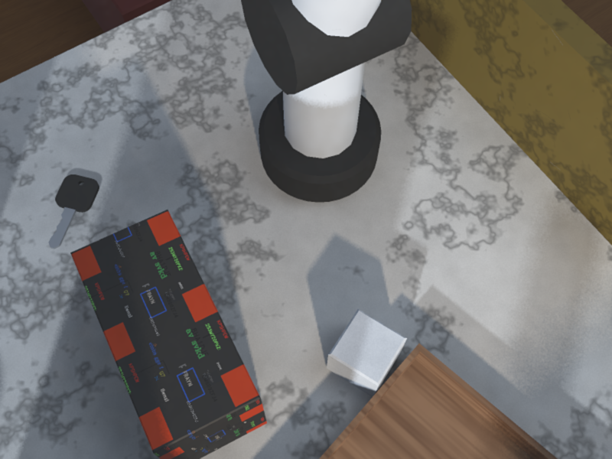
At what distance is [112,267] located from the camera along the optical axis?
15.74 inches

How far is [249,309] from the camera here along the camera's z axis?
1.540 ft

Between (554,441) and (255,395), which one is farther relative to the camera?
(554,441)

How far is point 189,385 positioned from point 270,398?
0.284ft

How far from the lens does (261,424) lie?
43.0 centimetres

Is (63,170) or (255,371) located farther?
(63,170)

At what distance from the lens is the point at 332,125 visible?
445 millimetres

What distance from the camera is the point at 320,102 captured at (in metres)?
0.422

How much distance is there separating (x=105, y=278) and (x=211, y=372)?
0.083 m

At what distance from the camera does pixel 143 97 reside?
1.781 ft

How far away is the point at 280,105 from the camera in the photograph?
1.633 ft

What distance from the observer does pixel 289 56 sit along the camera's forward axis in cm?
36.2

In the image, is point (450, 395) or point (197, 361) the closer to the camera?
point (197, 361)

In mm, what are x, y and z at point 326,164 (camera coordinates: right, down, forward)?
(14, -44, 477)

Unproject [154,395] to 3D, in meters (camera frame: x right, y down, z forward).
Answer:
(-0.080, 0.088, 0.369)

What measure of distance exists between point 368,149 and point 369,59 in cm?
9.9

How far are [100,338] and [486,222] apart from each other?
27.7 centimetres

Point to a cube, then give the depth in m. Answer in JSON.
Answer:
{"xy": [365, 353], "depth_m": 0.421}
